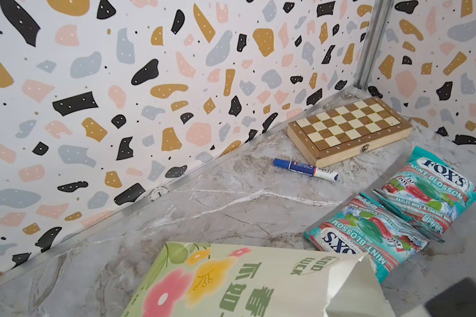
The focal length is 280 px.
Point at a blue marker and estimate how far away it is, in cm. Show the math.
Location: (299, 167)
Edges: (273, 160), (337, 177)
Span in pixels = √((337 − 273)² + (177 − 160)²) = 66 px
Physical span ≈ 12.9 cm
Depth = focal length × physical span / span in pixels = 280 × 12.9 / 66 = 54.7 cm
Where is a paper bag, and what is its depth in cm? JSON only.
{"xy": [252, 293], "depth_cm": 17.4}
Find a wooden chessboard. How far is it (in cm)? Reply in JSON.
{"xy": [359, 126], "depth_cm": 59.9}
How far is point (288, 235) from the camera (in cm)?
47.8
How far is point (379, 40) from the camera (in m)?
0.694
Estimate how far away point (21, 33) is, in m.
0.313
